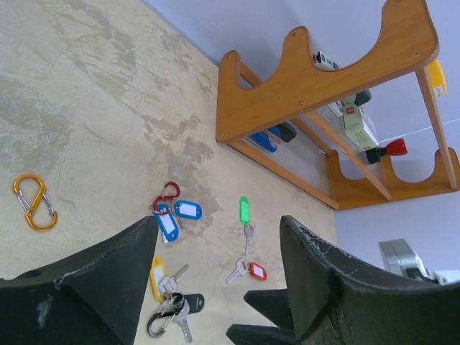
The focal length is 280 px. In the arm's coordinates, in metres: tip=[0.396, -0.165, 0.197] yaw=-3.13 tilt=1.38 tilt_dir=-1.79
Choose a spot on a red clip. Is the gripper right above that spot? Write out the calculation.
Red clip: pixel (167, 198)
Going straight down, the gripper lands at: (70, 257)
Gap right in the picture ≈ 0.094 m
Gap up in the picture ≈ 0.083 m
Picture right, in the arm's axes = (cos(yaw), sin(yaw)) = (cos(-3.13), sin(-3.13)) = (-1.000, -0.012)
Picture up, in the arm's axes = (-sin(yaw), cos(yaw)) = (0.012, -1.000)
Move = gap right * picture right + gap up * picture up = 0.094 * (-1.000, -0.012) + 0.083 * (0.012, -1.000) = (-0.093, -0.084) m
Target = tip + move = (0.396, -0.165) + (-0.093, -0.084) = (0.303, -0.249) m
Distance to move = sqrt((-0.093)^2 + (-0.084)^2) = 0.125 m
Lined up (within 0.02 m)? 0.125 >= 0.02, so no
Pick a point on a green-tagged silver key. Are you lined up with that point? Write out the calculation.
Green-tagged silver key: pixel (249, 231)
Going straight down, the gripper lands at: (70, 257)
Gap right in the picture ≈ 0.270 m
Gap up in the picture ≈ 0.075 m
Picture right, in the arm's axes = (cos(yaw), sin(yaw)) = (cos(-3.13), sin(-3.13)) = (-1.000, -0.012)
Picture up, in the arm's axes = (-sin(yaw), cos(yaw)) = (0.012, -1.000)
Move = gap right * picture right + gap up * picture up = 0.270 * (-1.000, -0.012) + 0.075 * (0.012, -1.000) = (-0.269, -0.078) m
Target = tip + move = (0.396, -0.165) + (-0.269, -0.078) = (0.127, -0.243) m
Distance to move = sqrt((-0.269)^2 + (-0.078)^2) = 0.280 m
Lined up (within 0.02 m)? 0.280 >= 0.02, so no
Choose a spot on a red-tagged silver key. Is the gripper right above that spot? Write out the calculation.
Red-tagged silver key: pixel (239, 267)
Going straight down, the gripper lands at: (70, 257)
Gap right in the picture ≈ 0.246 m
Gap up in the picture ≈ 0.015 m, after correcting for the viewing angle (in raw pixels, the point is below the landing spot)
Picture right, in the arm's axes = (cos(yaw), sin(yaw)) = (cos(-3.13), sin(-3.13)) = (-1.000, -0.012)
Picture up, in the arm's axes = (-sin(yaw), cos(yaw)) = (0.012, -1.000)
Move = gap right * picture right + gap up * picture up = 0.246 * (-1.000, -0.012) + 0.015 * (0.012, -1.000) = (-0.246, -0.018) m
Target = tip + move = (0.396, -0.165) + (-0.246, -0.018) = (0.150, -0.183) m
Distance to move = sqrt((-0.246)^2 + (-0.018)^2) = 0.247 m
Lined up (within 0.02 m)? 0.247 >= 0.02, so no
